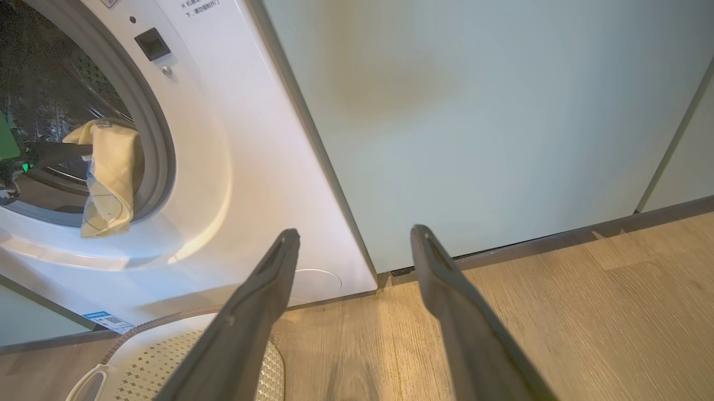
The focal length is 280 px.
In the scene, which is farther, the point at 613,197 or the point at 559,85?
the point at 613,197

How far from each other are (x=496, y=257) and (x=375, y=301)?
238 millimetres

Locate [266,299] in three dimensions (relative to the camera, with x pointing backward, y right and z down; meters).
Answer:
(-0.077, -0.026, 0.028)

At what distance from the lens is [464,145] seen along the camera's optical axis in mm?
295

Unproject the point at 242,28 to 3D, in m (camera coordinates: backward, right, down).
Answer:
(-0.211, -0.089, -0.136)

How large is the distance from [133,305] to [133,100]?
1.361 feet

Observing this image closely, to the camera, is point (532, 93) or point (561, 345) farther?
point (561, 345)

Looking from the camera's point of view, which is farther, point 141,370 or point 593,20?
point 141,370

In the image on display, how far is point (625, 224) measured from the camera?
474 millimetres

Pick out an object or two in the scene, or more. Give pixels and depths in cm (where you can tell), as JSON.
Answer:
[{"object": "white washing machine", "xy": [239, 166], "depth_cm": 29.6}, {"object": "pale teal cabinet", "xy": [474, 111], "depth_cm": 26.8}, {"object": "wood floor", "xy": [586, 311], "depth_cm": 40.0}, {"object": "clothes", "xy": [108, 172]}]

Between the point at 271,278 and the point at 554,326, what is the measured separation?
481 mm

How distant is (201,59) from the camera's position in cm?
22.3

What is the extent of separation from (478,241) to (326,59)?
0.33 metres

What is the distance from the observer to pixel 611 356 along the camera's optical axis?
352 millimetres

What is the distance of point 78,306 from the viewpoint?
0.48 m

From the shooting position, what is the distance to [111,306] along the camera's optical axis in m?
0.48

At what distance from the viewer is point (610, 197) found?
36.5cm

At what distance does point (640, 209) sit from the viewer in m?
0.39
